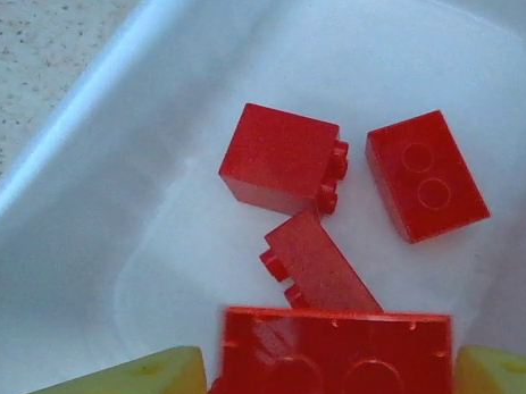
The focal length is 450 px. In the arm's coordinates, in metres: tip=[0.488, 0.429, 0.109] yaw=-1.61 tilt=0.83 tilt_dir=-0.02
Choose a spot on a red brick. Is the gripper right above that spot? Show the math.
Red brick: at (337, 375)
Spot straight below the gripper: (328, 368)
Error right in the picture ≈ 0.001 m
Error up in the picture ≈ -0.002 m
Picture right, in the arm's axes = (cos(yaw), sin(yaw)) = (cos(-1.61), sin(-1.61)) = (-0.039, -0.999)
Picture up, in the arm's axes = (-sin(yaw), cos(yaw)) = (0.999, -0.039)
Move = error right × picture right + error up × picture up = 0.001 × (-0.039, -0.999) + (-0.002) × (0.999, -0.039) = (-0.002, -0.001) m
New position = tip + move = (0.488, 0.429) + (-0.002, -0.001) = (0.486, 0.428) m
Length of the move = √((-0.002)² + (-0.001)²) = 0.002 m
Lined up (within 0.02 m)? 0.002 < 0.02, so yes
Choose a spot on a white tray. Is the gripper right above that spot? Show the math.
White tray: at (65, 143)
Spot straight below the gripper: (328, 368)
Error right in the picture ≈ -0.087 m
Error up in the picture ≈ 0.071 m
Picture right, in the arm's axes = (cos(yaw), sin(yaw)) = (cos(-1.61), sin(-1.61)) = (-0.039, -0.999)
Picture up, in the arm's axes = (-sin(yaw), cos(yaw)) = (0.999, -0.039)
Move = error right × picture right + error up × picture up = -0.087 × (-0.039, -0.999) + 0.071 × (0.999, -0.039) = (0.074, 0.084) m
New position = tip + move = (0.488, 0.429) + (0.074, 0.084) = (0.562, 0.513) m
Length of the move = √(0.074² + 0.084²) = 0.112 m
Lined up (within 0.02 m)? 0.112 ≥ 0.02, so no
